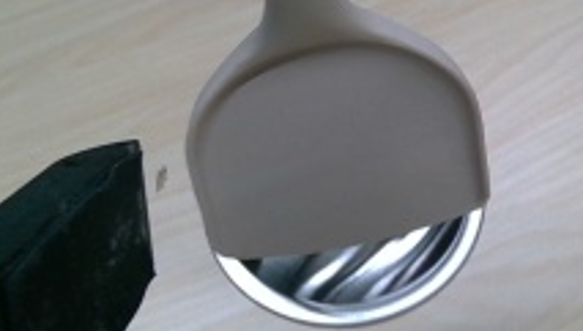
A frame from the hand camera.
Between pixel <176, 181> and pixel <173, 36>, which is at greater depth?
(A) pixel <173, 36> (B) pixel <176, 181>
(A)
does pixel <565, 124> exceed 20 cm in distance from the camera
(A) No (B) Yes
(B)
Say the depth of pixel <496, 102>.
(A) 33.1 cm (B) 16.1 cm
(A)
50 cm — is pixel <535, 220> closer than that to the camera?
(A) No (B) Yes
(B)
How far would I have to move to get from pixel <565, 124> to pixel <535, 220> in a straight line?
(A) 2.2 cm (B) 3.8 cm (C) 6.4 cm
(C)
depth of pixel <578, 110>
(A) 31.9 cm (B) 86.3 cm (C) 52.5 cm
(A)
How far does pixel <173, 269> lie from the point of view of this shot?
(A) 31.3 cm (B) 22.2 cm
(A)
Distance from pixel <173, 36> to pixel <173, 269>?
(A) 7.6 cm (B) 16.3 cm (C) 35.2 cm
(B)
